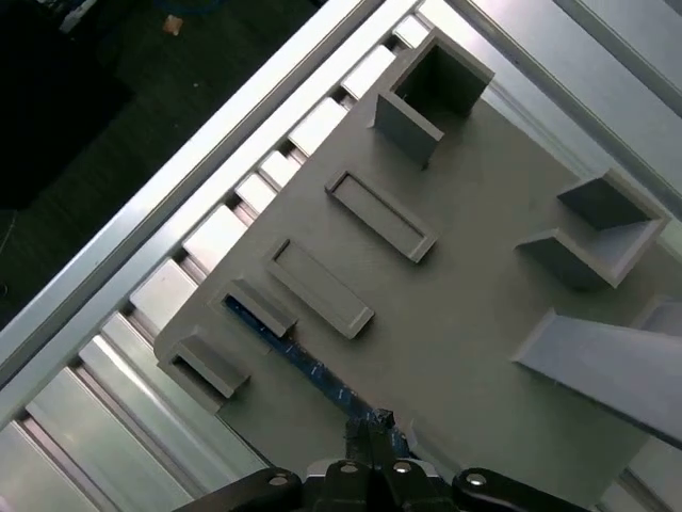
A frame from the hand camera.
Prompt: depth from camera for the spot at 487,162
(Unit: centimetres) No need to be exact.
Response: 21 cm

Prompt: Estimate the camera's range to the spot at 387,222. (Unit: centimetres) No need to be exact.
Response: 20 cm

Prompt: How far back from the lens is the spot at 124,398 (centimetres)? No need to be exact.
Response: 22 cm

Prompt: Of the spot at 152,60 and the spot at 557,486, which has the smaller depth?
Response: the spot at 557,486

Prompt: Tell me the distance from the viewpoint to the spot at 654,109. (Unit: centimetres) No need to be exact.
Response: 22 cm

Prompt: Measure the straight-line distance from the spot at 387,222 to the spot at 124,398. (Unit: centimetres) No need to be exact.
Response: 16 cm

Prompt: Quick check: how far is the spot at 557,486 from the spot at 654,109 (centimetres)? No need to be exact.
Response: 20 cm

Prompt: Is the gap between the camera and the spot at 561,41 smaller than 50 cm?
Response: yes

